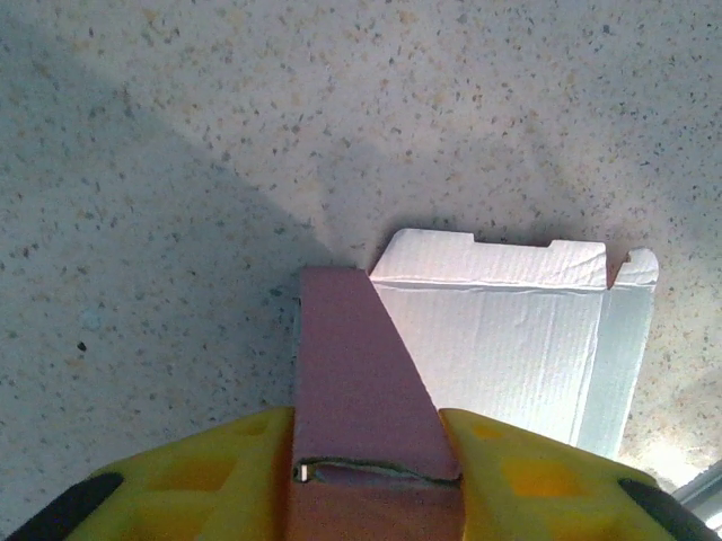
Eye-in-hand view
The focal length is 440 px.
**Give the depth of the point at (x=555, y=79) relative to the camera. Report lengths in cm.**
Approx. 19.7cm.

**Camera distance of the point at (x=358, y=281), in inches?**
Approx. 6.7in.

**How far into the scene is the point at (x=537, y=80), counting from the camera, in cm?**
Approx. 19.5cm.

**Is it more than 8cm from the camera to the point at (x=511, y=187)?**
Yes.

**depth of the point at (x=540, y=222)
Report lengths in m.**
Approx. 0.212m.

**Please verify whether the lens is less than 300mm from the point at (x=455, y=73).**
Yes.

